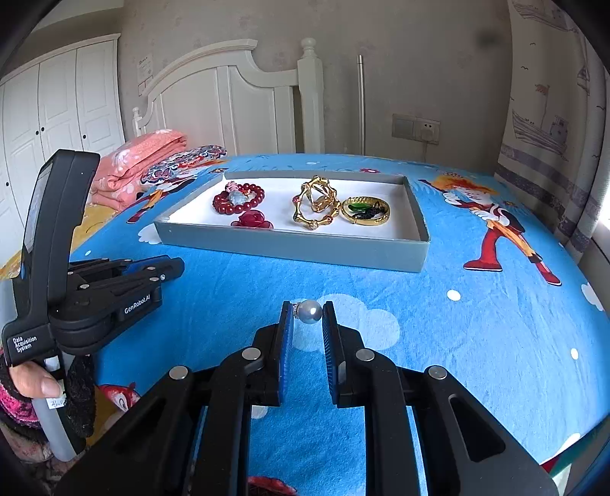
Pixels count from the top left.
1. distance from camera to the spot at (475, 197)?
330 mm
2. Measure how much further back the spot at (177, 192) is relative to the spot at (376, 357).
335 mm
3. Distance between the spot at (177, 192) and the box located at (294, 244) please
340 mm
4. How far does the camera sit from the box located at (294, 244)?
201 mm
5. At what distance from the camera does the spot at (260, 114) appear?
870 mm
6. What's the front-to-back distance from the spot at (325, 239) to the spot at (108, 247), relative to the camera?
73 mm
